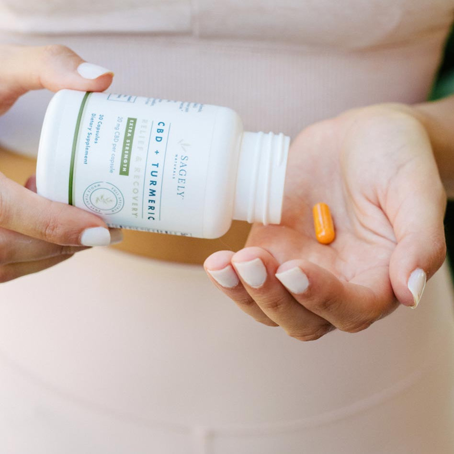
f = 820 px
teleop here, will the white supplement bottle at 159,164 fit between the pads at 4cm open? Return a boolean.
false

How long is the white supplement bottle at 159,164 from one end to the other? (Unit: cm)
Lengthwise, the white supplement bottle at 159,164 comes in at around 9.5cm.

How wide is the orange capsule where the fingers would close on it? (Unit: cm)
Side to side, the width of the orange capsule is about 0.8cm.

